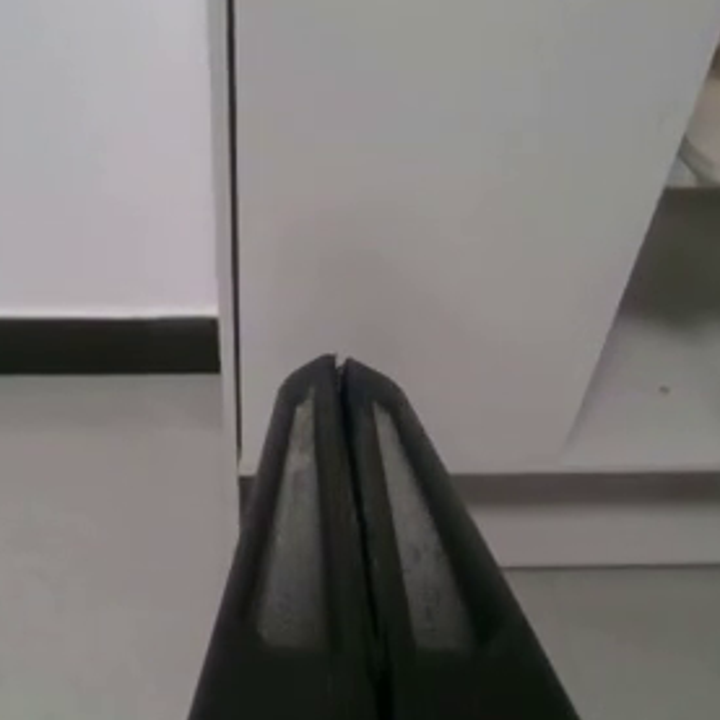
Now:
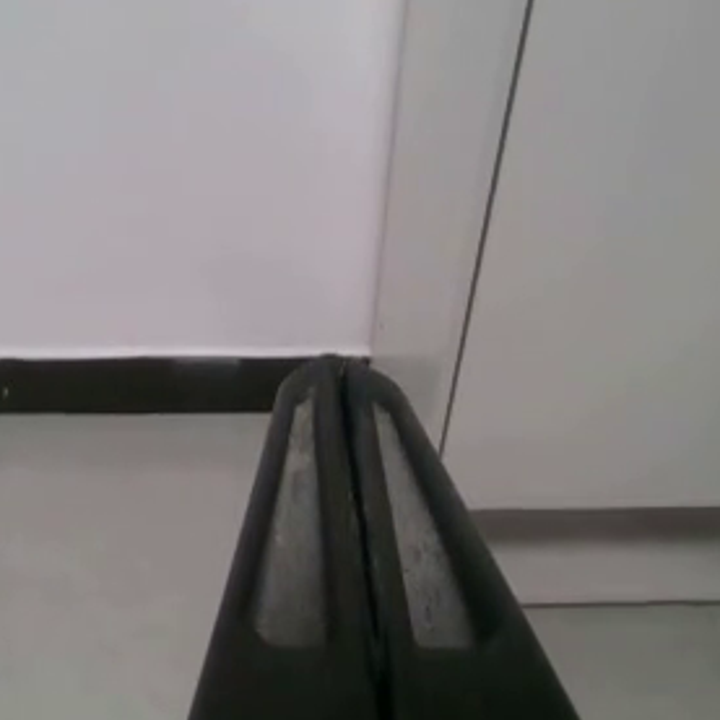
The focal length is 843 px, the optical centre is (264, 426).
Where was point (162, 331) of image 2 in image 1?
[10, 292]
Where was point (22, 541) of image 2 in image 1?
out of view
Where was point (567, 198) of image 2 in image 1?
[308, 150]
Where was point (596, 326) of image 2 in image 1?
[367, 284]
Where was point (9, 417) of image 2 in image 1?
out of view
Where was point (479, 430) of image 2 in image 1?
[267, 392]
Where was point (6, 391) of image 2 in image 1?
out of view
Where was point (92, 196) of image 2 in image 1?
out of view
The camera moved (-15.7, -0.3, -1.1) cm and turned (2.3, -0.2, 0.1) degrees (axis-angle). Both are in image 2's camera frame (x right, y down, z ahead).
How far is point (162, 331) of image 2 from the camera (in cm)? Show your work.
In image 1: (10, 292)
Lens distortion: small
Without the rotation = (10, 292) rotated by (-2.3, 0.2, -0.1) degrees = (14, 327)
Shift in x = 14 − 162 = -148 px
Pixels from centre = 14 − 264 = -250 px
Depth = (focal length × move right − pixels from centre × move ahead) ÷ shift = (843 × (-15.7) − (-250) × (-1.1)) ÷ (-148) = (-13235.1 − 275) ÷ (-148) = -13510.1 ÷ (-148) = 91.3 cm
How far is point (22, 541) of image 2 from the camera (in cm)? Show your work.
In image 1: out of view, so can't triangulate
Depth ≈ 83.5 cm
